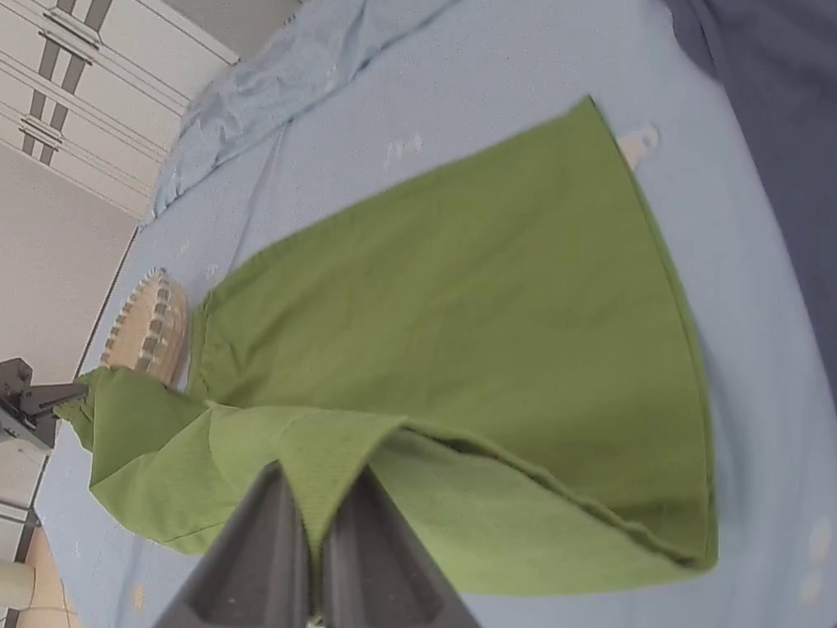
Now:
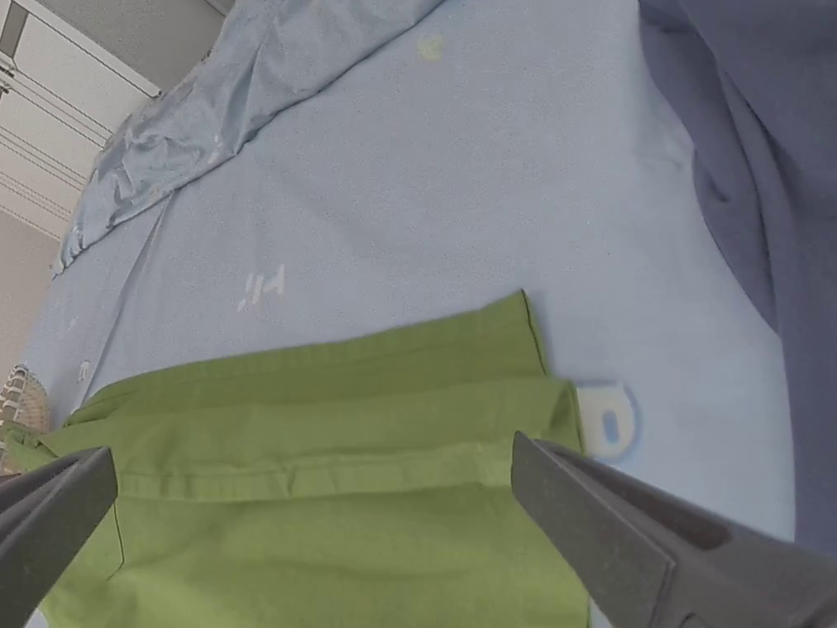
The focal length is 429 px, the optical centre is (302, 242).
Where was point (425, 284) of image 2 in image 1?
[528, 109]
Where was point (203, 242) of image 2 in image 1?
[332, 142]
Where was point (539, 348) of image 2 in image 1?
[601, 117]
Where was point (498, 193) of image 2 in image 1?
[566, 56]
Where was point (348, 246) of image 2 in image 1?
[469, 106]
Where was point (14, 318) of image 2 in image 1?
[82, 289]
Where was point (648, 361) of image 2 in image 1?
[659, 109]
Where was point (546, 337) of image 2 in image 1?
[604, 113]
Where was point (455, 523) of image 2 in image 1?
[572, 204]
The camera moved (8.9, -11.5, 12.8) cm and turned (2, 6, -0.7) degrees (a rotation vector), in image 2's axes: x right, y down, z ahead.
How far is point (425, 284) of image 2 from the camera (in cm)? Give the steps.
Match in image 1: (528, 109)
Lens distortion: too large to triangulate
Depth by eye ≈ 21.0 cm
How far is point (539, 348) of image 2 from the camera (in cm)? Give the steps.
Match in image 1: (601, 117)
Lens distortion: too large to triangulate
Depth by eye ≈ 14.9 cm
